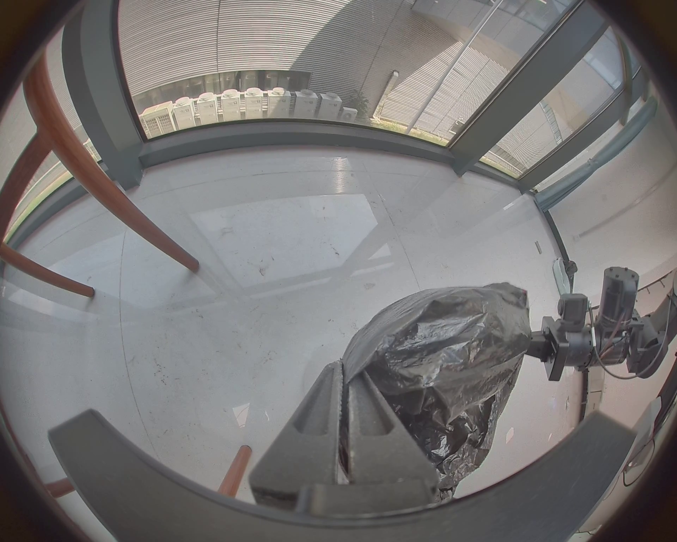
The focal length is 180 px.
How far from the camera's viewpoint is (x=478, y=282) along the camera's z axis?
661 mm
